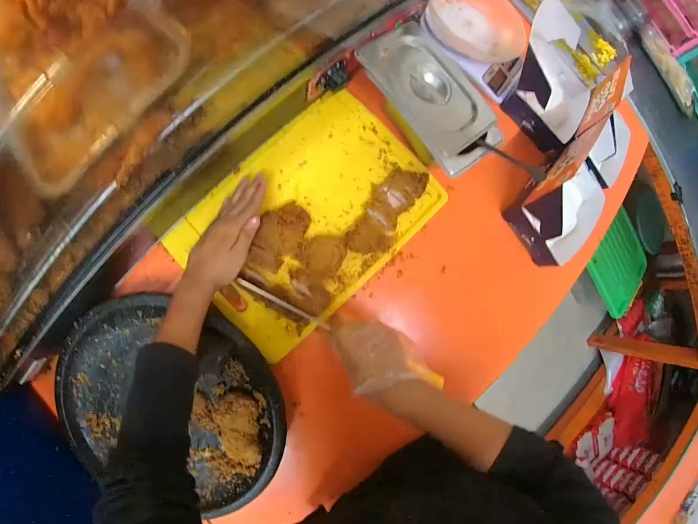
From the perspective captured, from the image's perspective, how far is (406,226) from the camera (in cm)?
49.4

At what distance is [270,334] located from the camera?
46.5cm

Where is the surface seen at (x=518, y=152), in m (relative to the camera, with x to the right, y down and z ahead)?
(0.282, -0.173, 0.516)

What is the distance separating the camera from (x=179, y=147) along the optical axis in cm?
33.5

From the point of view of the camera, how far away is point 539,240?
1.597 ft

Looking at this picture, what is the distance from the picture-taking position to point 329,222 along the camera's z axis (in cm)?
47.7

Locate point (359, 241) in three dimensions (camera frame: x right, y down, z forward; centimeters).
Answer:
(1.4, -2.6, 46.0)

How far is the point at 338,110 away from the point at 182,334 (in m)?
0.368

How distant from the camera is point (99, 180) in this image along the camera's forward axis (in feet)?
0.872

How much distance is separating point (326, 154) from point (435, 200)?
0.169 meters

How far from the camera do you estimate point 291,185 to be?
47.5 cm

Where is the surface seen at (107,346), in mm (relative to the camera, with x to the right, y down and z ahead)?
(-338, 122, 414)

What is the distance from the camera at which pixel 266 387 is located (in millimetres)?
437

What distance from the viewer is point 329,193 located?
1.569 ft
